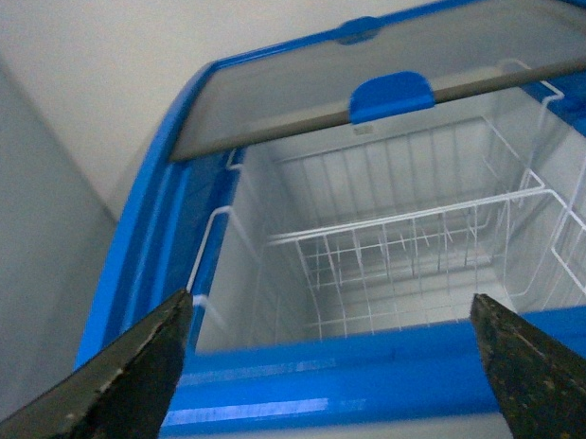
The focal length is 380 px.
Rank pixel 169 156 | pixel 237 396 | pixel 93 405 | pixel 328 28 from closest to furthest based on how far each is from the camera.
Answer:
pixel 93 405 → pixel 237 396 → pixel 169 156 → pixel 328 28

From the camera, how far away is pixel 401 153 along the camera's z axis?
25.50 inches

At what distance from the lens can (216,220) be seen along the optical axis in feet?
1.296

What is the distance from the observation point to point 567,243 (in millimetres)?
415

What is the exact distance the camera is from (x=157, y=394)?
3.21 inches

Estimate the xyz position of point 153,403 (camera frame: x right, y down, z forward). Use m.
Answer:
(-0.030, 0.039, 0.080)

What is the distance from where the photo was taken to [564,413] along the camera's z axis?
0.225ft

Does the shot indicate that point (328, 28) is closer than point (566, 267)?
No

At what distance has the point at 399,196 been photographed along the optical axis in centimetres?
69.5

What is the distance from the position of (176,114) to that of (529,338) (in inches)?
16.44

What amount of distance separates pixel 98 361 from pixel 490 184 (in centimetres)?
66.8

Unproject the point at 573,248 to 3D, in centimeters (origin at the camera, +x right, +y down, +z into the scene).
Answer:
(30.7, 3.2, 40.6)

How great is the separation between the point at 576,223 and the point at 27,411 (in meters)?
0.487

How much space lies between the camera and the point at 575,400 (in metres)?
0.067

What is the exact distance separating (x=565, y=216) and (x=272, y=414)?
1.281ft

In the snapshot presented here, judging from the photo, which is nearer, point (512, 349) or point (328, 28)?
point (512, 349)

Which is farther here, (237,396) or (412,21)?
(412,21)

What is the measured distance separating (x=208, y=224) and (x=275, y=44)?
298 millimetres

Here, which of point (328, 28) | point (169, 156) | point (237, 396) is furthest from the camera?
point (328, 28)

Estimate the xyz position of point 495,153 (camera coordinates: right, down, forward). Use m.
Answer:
(0.318, -0.103, 0.587)

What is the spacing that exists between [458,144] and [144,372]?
0.656 m

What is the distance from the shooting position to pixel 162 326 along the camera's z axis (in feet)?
0.267

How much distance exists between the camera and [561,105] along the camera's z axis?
1.335ft
